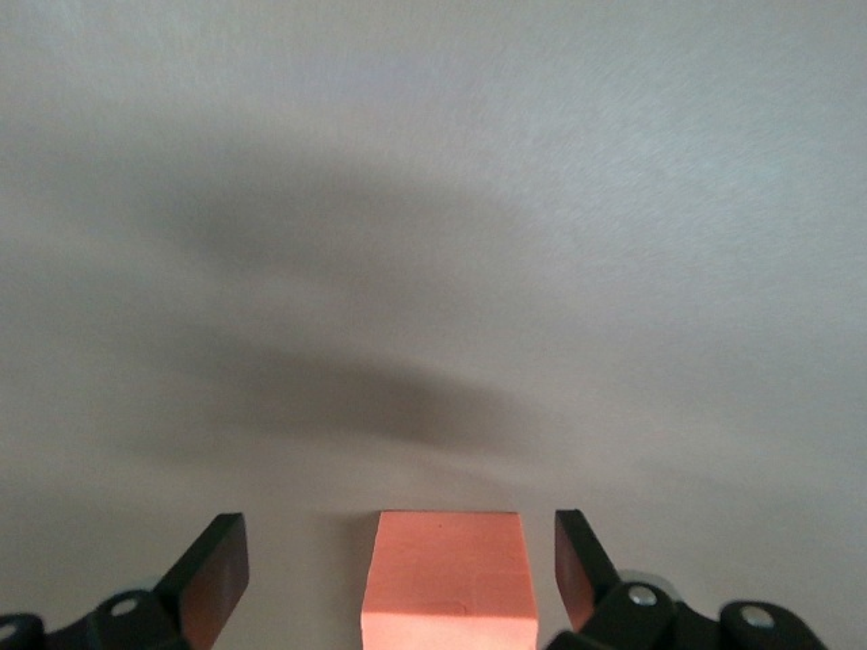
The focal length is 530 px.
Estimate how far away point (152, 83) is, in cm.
18.8
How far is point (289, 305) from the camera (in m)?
0.210
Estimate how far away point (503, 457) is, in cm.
22.4
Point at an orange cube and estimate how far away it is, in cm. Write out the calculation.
Location: (449, 576)
Opposite edges: (367, 580), (531, 580)
Apparent size = 531 - 367 = 164 px
True size: about 6.0 cm
Distance from the camera = focal length * true size / apparent size = 530 * 6.0 / 164 = 19.4 cm
